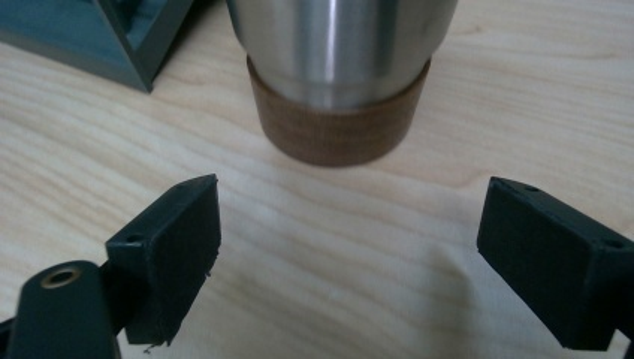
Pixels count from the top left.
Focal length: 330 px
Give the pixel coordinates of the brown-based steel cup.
(340, 68)

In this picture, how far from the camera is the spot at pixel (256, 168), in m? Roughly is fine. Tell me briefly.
0.13 m, roughly.

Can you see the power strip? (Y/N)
N.

